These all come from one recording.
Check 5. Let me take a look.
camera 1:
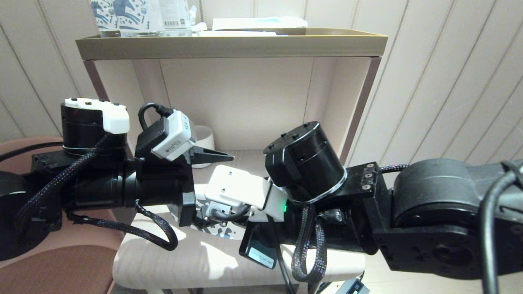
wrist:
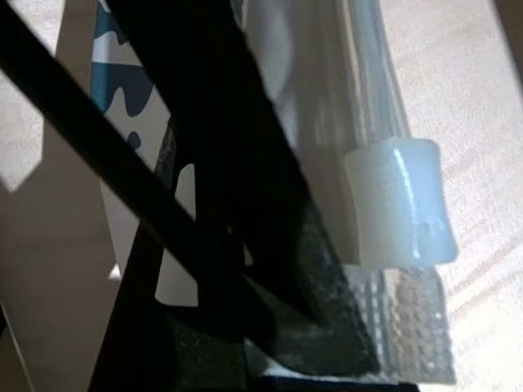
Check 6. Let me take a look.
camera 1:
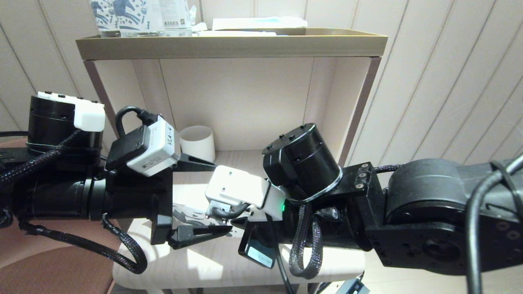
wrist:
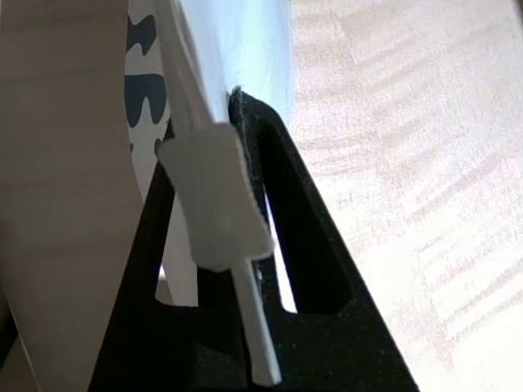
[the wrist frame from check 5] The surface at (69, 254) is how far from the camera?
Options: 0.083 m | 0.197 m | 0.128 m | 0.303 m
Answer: 0.197 m
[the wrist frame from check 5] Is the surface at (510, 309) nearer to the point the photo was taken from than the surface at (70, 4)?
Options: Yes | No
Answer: No
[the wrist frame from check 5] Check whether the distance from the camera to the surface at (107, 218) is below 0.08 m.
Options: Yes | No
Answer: No
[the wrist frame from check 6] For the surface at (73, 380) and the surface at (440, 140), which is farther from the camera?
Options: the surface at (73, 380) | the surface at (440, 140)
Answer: the surface at (440, 140)
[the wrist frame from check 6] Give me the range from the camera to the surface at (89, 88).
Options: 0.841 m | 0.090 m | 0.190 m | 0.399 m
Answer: 0.190 m
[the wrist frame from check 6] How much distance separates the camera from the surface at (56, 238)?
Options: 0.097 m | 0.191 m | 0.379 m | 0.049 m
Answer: 0.191 m
